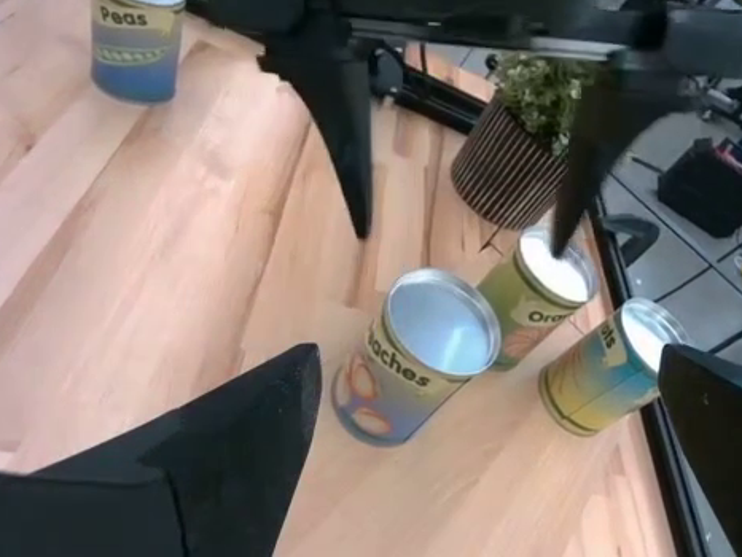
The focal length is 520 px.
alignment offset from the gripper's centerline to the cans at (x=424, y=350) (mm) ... left by 24, down by 73
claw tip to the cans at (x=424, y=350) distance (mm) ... 157
